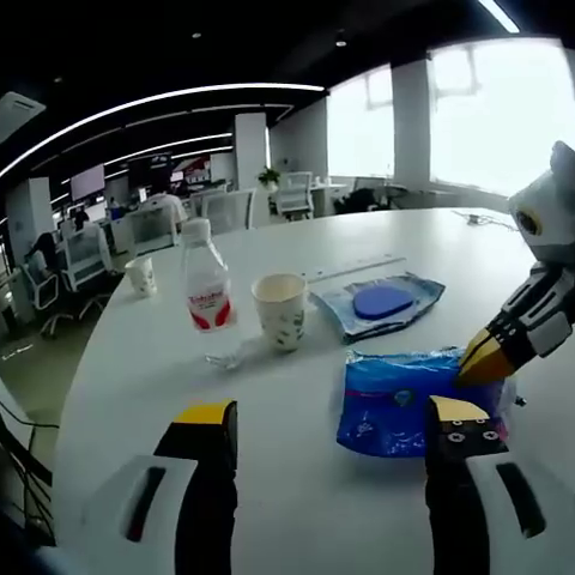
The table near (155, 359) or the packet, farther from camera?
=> table
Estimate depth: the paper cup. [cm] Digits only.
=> 27.8
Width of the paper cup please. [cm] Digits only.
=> 5.6
